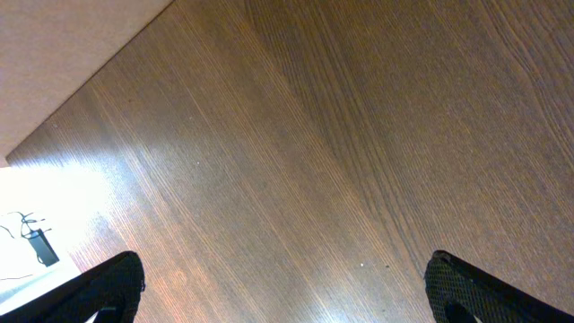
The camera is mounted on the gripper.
- How far away from the viewer does point (341, 34) sit?
- Estimated at 0.275 m.
- How far away from the viewer does point (548, 262) sit?
- Estimated at 0.267 m.
- How far away from the viewer does point (225, 229) sit?
- Estimated at 0.336 m.
- How far away from the viewer does point (256, 152) sit?
- Estimated at 0.312 m.
- How far away from the viewer does point (493, 87) sit?
- Estimated at 0.254 m.
- How far away from the viewer does point (126, 201) sit?
- Estimated at 0.360 m.
- What's the camera's distance to point (352, 187)?
- Looks like 0.296 m.
- Now find how far point (126, 201) is from point (548, 262).
- The distance is about 0.454 m.
